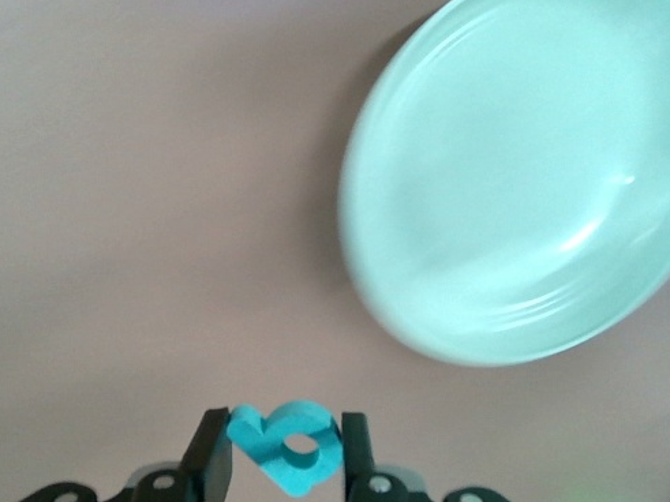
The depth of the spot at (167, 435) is 30 centimetres.
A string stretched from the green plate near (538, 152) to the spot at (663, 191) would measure 8 centimetres.
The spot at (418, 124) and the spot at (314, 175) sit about 5 centimetres from each other.
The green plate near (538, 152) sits 27 centimetres from the camera.
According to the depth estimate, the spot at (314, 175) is 25 centimetres from the camera.
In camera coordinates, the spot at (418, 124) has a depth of 25 centimetres.
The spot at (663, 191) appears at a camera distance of 29 centimetres.
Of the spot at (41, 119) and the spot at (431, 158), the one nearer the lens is the spot at (41, 119).
